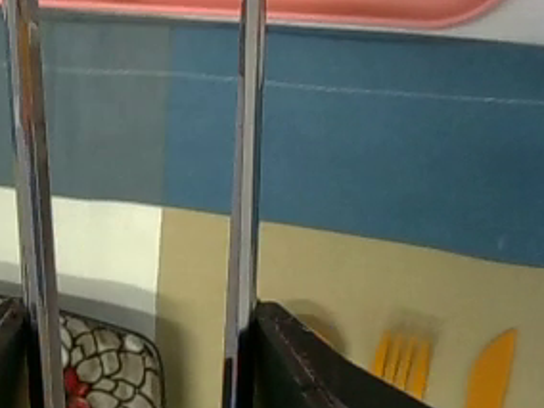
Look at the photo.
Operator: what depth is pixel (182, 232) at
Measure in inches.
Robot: 13.0
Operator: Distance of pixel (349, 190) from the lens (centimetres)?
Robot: 31.2
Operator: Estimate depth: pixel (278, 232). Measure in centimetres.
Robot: 32.1
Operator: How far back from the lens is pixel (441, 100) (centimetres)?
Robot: 29.9
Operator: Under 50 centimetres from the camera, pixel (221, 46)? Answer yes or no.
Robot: yes
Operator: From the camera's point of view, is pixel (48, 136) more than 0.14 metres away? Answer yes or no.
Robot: yes
